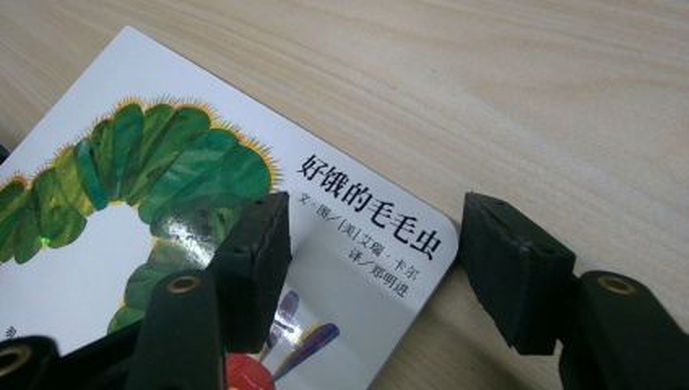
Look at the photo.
* **pixel (652, 174) observed depth (metres):** 0.103
* **depth at pixel (145, 25) (metres):** 0.190
* **viewer distance to pixel (85, 215) (metres):** 0.135
